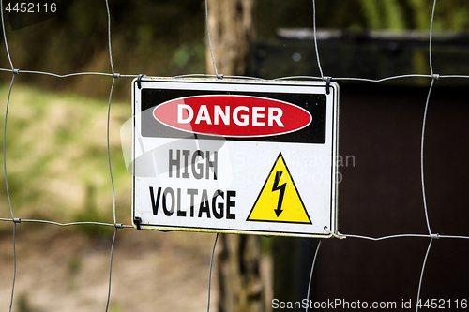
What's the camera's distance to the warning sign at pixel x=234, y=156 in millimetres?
931mm.

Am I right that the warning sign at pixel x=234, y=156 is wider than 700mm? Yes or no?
No.

